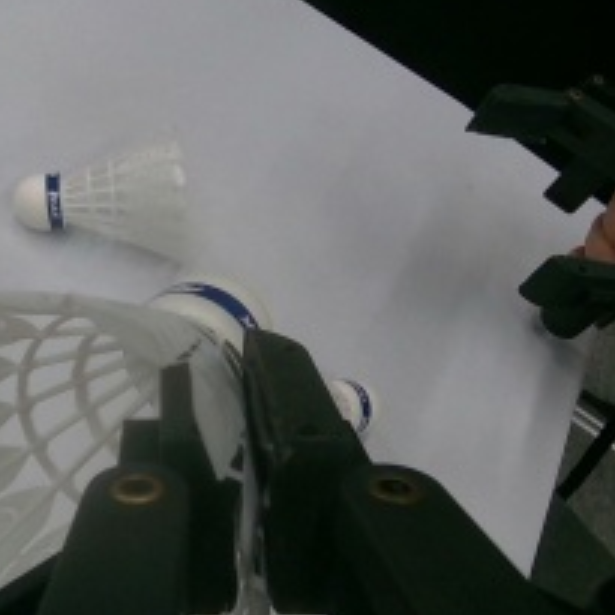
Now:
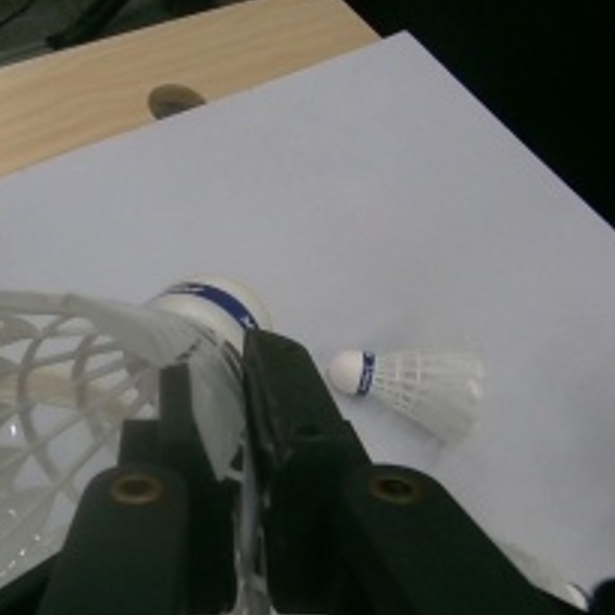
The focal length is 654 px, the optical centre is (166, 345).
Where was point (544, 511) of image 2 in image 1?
[308, 316]
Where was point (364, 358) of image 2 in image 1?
[47, 180]
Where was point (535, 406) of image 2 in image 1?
[283, 211]
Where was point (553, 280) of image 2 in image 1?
[286, 83]
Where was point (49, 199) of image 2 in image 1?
out of view
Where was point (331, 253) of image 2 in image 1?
[13, 85]
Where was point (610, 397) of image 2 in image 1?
[364, 189]
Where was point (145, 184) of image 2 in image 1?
out of view
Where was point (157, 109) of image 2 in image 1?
out of view
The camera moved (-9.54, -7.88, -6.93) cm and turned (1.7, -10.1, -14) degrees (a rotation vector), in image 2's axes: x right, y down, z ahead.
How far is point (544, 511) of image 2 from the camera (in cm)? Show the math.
Match in image 1: (308, 316)
Lens distortion: small
Corrected for the turn = (308, 316) rotated by (-1.7, 10.1, 14) degrees = (434, 386)
Parallax in y = 386 - 511 = -125 px
Pixels from centre = 386 - 345 = 41 px
Depth = (focal length × move down - pixels from centre × move ahead) / parallax = (654 × (-7.88) - 41 × (-6.93)) / (-125) = (-5153.52 - (-284.13)) / (-125) = -4869.39 / (-125) = 39.0 cm
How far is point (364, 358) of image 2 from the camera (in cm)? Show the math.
Match in image 1: (47, 180)
Lens distortion: small
Corrected for the turn = (47, 180) rotated by (-1.7, 10.1, 14) degrees = (203, 193)
Parallax in y = 193 - 358 = -165 px
Pixels from centre = 193 - 345 = -152 px
Depth = (focal length × move down - pixels from centre × move ahead) / parallax = (654 × (-7.88) - (-152) × (-6.93)) / (-165) = (-5153.52 - 1053.36) / (-165) = -6206.88 / (-165) = 37.6 cm
